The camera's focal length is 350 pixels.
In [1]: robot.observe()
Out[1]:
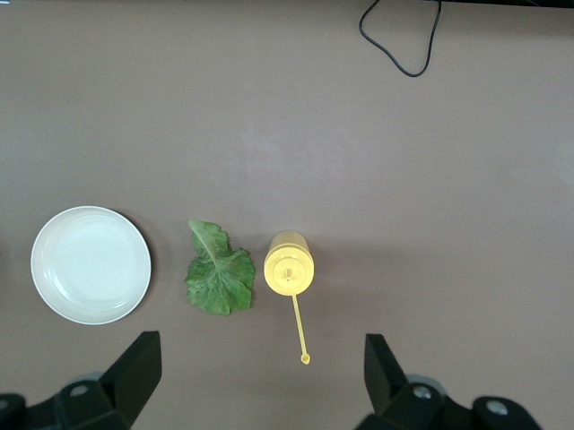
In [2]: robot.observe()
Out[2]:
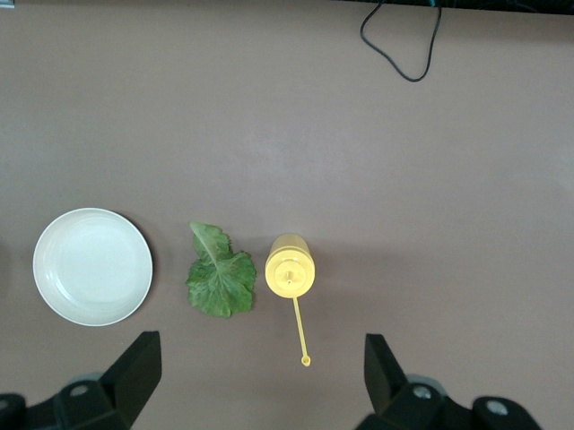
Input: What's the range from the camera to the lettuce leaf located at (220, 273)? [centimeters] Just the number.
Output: 57.4
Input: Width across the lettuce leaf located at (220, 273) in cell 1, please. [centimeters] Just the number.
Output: 11.2
